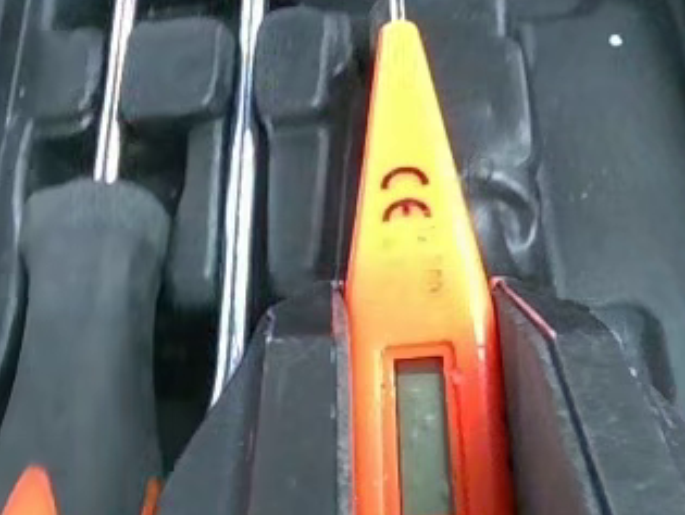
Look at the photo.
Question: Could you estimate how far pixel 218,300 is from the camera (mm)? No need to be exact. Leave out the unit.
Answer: 126

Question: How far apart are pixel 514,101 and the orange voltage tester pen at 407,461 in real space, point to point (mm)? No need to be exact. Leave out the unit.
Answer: 64

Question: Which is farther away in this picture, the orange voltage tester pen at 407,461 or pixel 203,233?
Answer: pixel 203,233

